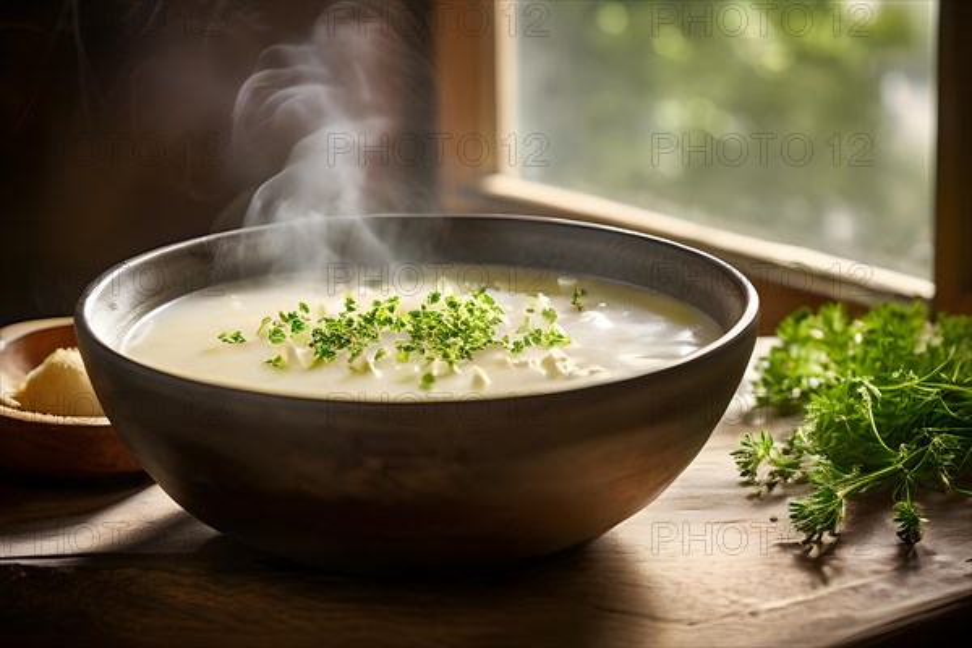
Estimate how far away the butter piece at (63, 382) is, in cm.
79.7
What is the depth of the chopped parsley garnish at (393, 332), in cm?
75.4
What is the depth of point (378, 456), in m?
0.681
